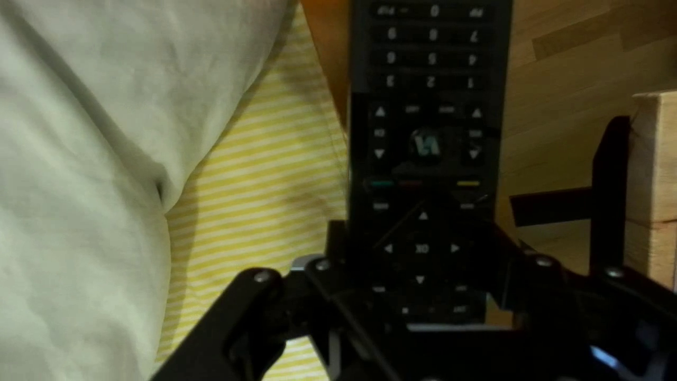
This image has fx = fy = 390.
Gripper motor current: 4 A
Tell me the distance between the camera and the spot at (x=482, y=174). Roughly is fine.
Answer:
About 145 millimetres.
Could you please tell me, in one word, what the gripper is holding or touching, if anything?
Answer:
Remote
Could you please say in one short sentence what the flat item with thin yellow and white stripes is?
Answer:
It is a piece of striped fabric.
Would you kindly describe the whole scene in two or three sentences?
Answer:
A black gripper is at a black remote control, which appears upside down in the view. To the left are a pale, rumpled piece of fabric and a yellow and white striped cloth. On the right there is a wooden surface and a light wooden piece at the edge of the view.
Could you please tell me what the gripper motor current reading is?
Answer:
It is 4 A.
